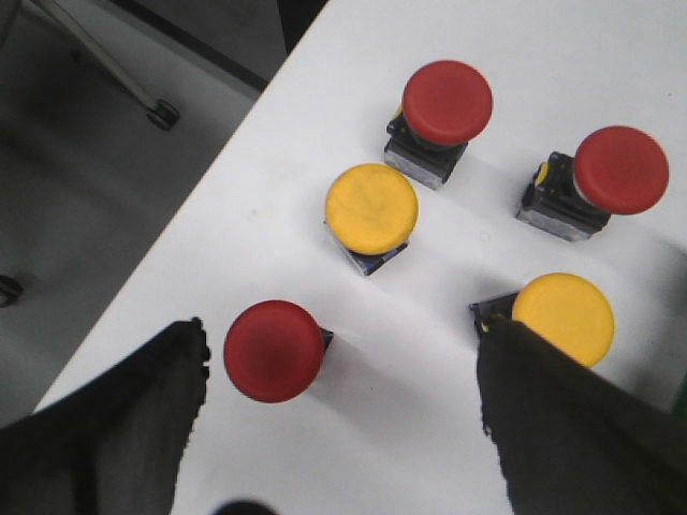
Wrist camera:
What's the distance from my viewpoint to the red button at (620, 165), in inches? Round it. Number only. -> 9
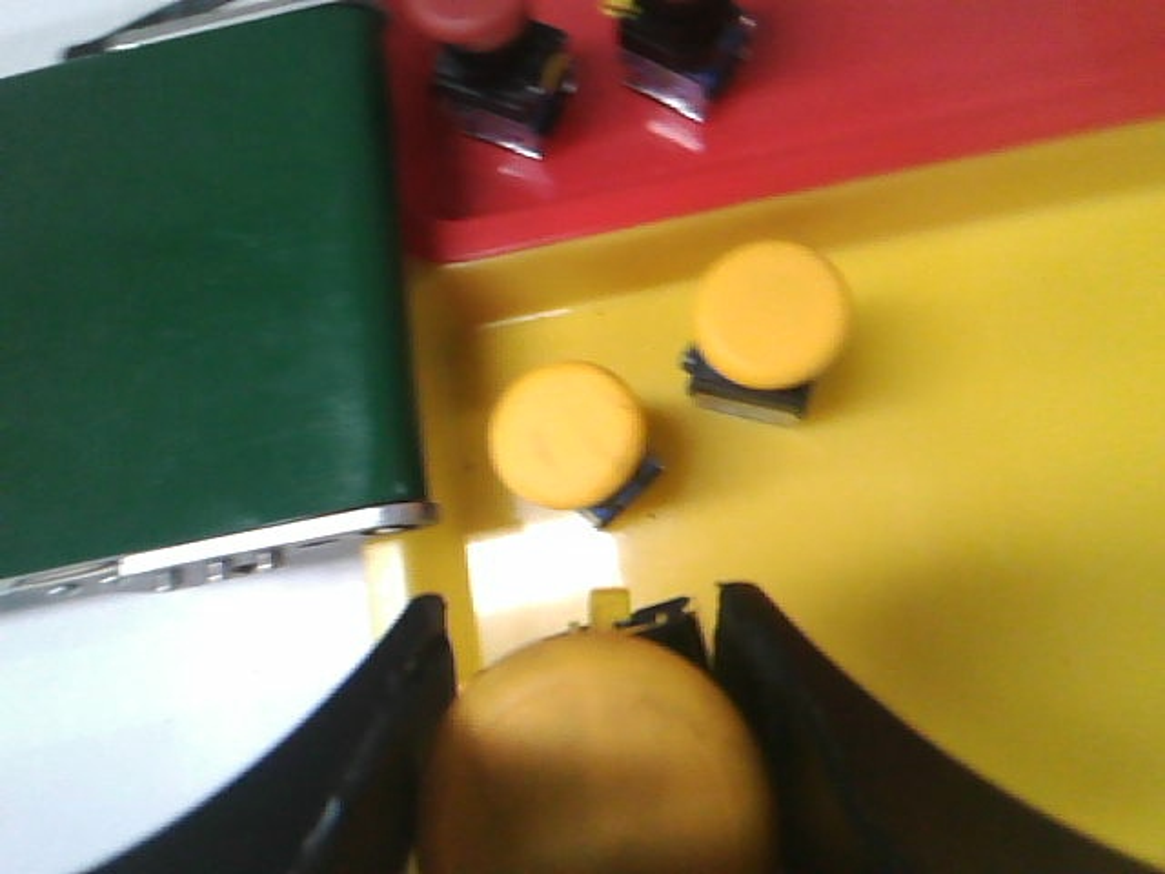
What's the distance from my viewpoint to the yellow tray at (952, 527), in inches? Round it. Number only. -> 11
